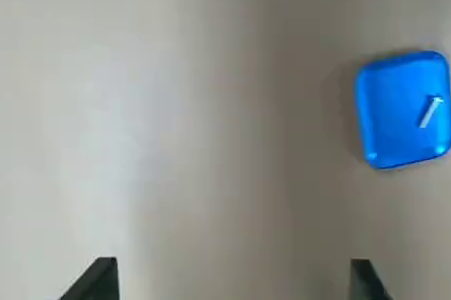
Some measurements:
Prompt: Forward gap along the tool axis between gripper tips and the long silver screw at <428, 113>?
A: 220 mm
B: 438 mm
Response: A: 220 mm

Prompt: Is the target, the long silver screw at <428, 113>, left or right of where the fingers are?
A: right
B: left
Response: A: right

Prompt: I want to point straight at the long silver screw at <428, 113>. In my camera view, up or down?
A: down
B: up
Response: B: up

